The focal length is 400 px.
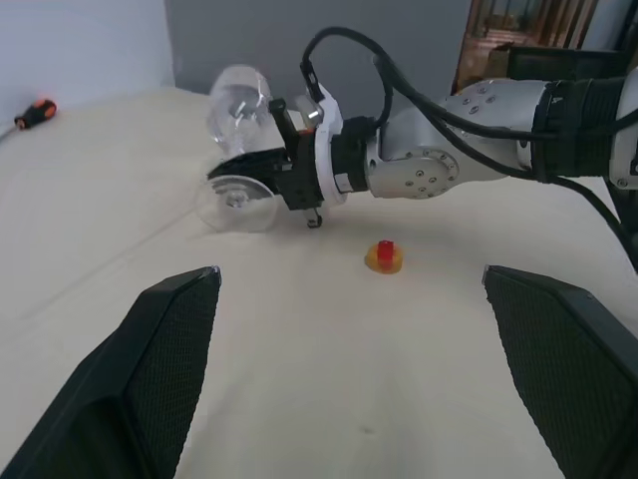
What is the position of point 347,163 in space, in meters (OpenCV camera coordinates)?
(0.020, -0.057, 0.289)

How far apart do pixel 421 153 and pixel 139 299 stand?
0.230 metres

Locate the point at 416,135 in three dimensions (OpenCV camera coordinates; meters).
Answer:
(0.066, -0.072, 0.267)

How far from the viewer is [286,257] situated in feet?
1.062

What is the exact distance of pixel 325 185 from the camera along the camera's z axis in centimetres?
29.7

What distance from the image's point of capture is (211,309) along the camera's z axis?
3.79 inches

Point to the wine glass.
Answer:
(240, 94)

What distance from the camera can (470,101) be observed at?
0.849 ft

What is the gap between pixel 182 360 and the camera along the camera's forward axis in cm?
7.7

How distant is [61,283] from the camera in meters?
0.284

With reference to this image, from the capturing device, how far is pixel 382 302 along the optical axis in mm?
285

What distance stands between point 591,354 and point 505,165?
218mm

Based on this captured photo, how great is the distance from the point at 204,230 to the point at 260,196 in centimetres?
6.8

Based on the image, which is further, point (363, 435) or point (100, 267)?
point (100, 267)

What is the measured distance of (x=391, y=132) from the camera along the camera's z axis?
0.281m

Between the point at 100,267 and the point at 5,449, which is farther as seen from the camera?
the point at 100,267

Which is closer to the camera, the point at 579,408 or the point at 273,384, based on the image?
the point at 579,408
